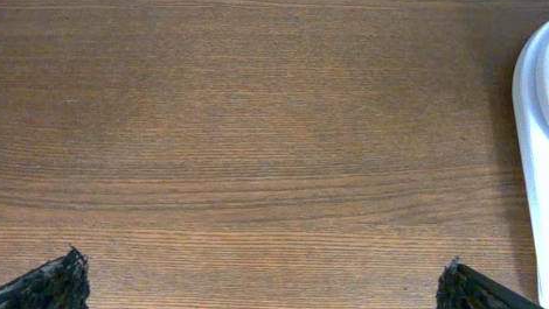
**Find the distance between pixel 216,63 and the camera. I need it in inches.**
roughly 11.5 in

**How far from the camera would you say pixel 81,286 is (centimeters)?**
roughly 9.3 cm

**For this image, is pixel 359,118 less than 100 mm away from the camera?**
nope

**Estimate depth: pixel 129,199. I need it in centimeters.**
roughly 26.8 cm

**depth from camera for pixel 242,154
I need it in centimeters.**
roughly 27.6 cm

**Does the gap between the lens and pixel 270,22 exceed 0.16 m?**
yep

